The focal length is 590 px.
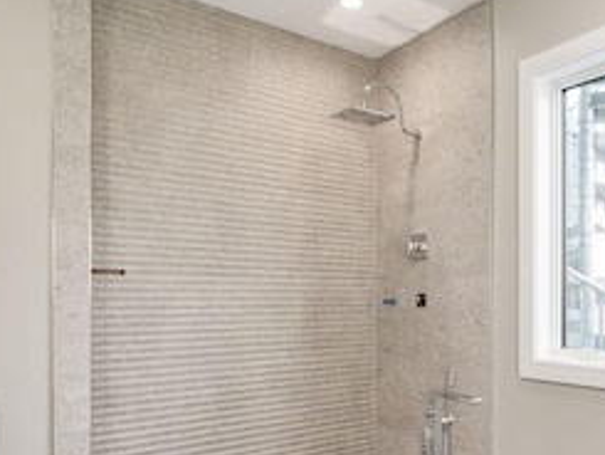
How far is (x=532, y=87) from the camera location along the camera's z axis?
2559 mm

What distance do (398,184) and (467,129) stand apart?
1.99 ft

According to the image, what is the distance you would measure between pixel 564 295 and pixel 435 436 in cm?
88

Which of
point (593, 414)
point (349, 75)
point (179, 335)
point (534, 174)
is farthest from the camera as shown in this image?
point (349, 75)

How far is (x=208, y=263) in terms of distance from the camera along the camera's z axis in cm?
314

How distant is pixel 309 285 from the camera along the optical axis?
132 inches

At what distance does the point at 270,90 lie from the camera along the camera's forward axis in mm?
3368

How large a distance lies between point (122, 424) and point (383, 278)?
155 cm

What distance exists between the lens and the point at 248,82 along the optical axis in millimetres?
3321

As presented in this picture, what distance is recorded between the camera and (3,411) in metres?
2.54

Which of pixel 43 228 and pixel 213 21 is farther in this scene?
pixel 213 21

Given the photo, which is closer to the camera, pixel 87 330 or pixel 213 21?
pixel 87 330

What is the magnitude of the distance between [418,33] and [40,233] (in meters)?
2.08

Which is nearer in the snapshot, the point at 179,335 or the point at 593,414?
the point at 593,414

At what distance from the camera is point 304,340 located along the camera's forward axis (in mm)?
3306

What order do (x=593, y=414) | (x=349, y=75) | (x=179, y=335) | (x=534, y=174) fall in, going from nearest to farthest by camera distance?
(x=593, y=414), (x=534, y=174), (x=179, y=335), (x=349, y=75)

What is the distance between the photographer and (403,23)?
3211mm

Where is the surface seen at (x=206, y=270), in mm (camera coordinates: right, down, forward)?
(-427, 242, 3128)

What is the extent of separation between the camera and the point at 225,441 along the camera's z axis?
305cm

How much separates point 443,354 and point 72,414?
5.50 ft

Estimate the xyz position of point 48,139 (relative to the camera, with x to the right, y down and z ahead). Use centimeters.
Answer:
(-95, -32, 274)

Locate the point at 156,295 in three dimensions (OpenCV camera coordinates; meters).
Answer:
(-0.64, 0.35, 3.02)

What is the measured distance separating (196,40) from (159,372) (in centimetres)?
163
